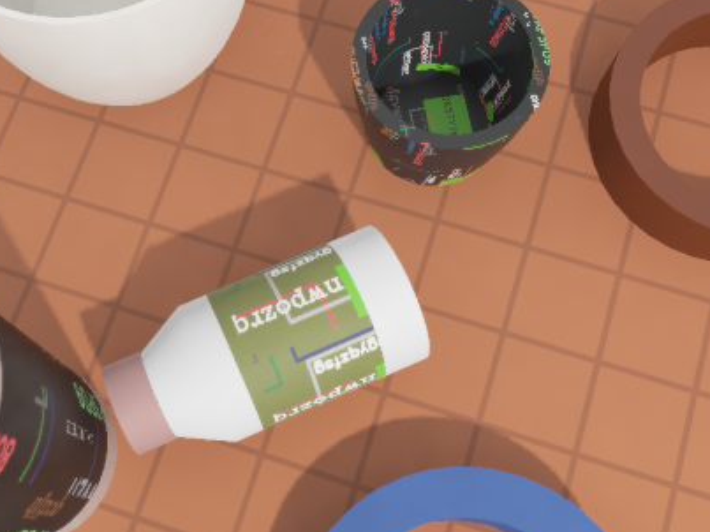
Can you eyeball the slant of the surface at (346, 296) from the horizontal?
1°

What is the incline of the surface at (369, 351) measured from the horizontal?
48°

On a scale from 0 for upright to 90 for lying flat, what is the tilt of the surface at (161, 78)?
12°

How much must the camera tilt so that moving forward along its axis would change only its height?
19°

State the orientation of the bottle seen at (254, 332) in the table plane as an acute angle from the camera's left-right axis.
25°

